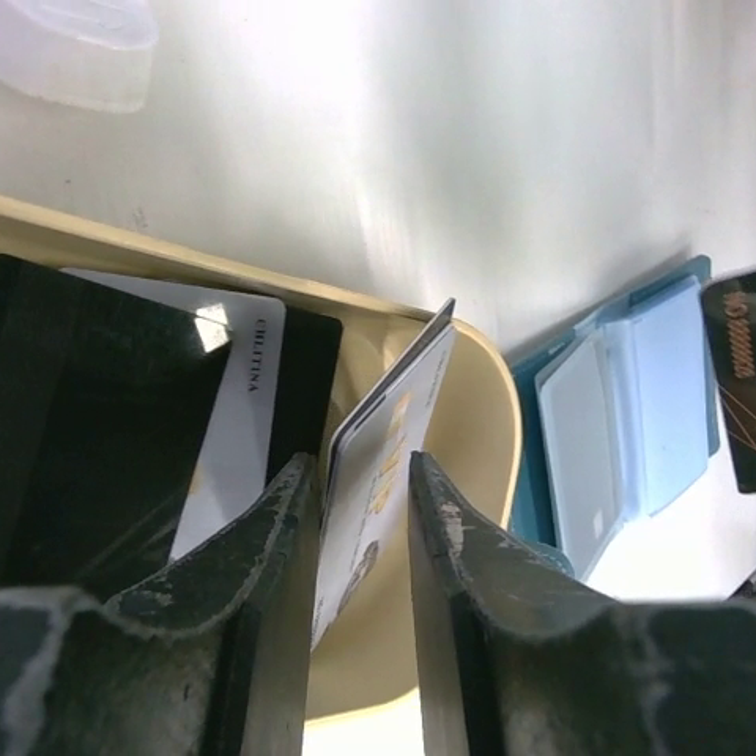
Splitting the image down the middle and listing items per half, on which half's list, right or left, does the dark card at (57,479) not appear? right
If the dark card at (57,479) were shoved to the left across the picture, would it head toward the edge or the middle? the edge
